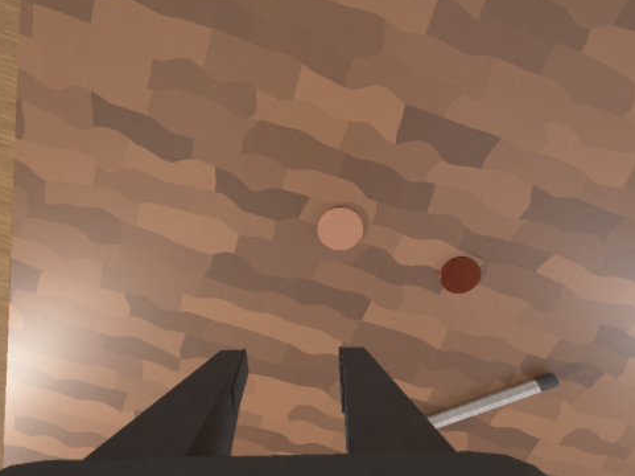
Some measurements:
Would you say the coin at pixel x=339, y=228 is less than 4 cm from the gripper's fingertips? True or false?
false

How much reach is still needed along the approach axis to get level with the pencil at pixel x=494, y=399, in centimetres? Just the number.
10.2

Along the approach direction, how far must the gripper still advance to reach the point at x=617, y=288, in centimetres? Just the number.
10.5

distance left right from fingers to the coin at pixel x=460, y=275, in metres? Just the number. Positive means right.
+0.083

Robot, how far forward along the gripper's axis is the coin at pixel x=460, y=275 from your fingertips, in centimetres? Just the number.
10.4

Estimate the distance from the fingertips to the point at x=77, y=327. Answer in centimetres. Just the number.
18.9

